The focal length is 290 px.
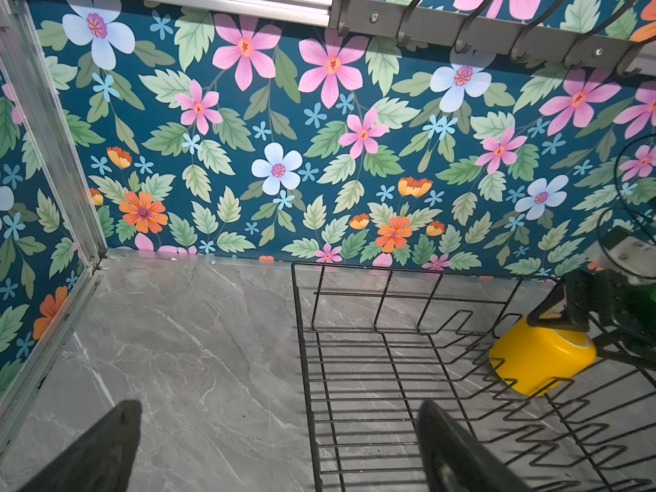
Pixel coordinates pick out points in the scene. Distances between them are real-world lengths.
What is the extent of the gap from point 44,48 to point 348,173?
18.66 inches

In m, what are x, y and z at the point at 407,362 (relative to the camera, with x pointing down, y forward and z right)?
(0.177, 0.491, 0.121)

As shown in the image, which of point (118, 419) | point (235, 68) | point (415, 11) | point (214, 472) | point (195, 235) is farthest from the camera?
point (195, 235)

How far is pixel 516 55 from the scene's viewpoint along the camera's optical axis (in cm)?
41.8

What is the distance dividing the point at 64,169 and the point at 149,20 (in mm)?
260

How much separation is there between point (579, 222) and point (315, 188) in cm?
54.3

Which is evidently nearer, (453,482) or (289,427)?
(453,482)

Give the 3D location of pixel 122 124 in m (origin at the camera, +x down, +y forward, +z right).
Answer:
(-0.179, 0.407, -0.320)

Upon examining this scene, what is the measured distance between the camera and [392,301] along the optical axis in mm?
586

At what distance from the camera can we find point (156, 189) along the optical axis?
0.48 m

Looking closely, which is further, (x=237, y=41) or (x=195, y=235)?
(x=195, y=235)

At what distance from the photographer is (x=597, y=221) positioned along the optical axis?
681 millimetres

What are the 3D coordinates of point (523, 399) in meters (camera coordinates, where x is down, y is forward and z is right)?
(0.204, 0.460, 0.270)

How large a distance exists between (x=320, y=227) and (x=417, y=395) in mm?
314

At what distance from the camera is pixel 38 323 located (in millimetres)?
396

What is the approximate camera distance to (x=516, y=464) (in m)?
0.07

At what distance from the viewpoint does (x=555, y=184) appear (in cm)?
61.3

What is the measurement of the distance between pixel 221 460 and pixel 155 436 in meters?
0.09

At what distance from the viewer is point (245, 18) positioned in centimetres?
36.6

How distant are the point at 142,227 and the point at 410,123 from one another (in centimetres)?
51.4

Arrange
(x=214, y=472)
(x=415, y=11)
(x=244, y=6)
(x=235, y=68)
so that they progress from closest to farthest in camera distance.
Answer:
1. (x=214, y=472)
2. (x=244, y=6)
3. (x=415, y=11)
4. (x=235, y=68)

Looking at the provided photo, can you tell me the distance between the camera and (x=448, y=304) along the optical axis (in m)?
0.61

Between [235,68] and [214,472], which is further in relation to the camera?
[235,68]
